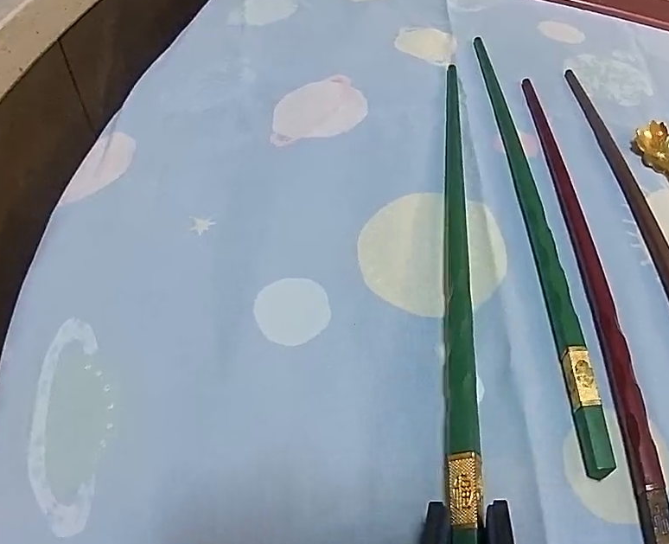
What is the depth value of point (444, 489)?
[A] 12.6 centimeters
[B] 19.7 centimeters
A
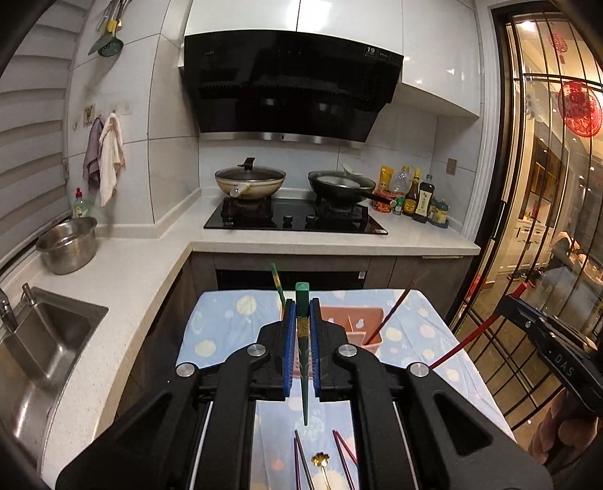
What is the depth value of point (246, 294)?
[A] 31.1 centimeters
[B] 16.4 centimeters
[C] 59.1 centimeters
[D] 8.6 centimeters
C
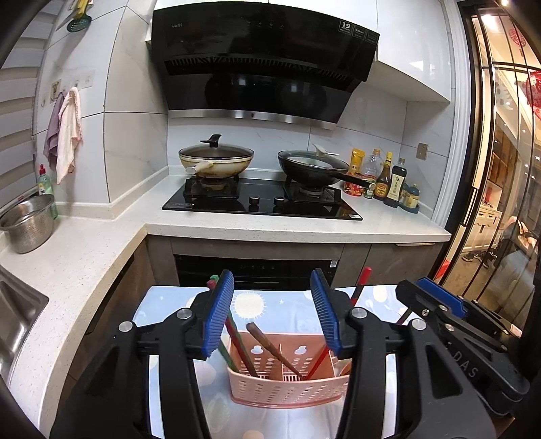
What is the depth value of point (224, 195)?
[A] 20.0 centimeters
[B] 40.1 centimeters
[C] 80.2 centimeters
C
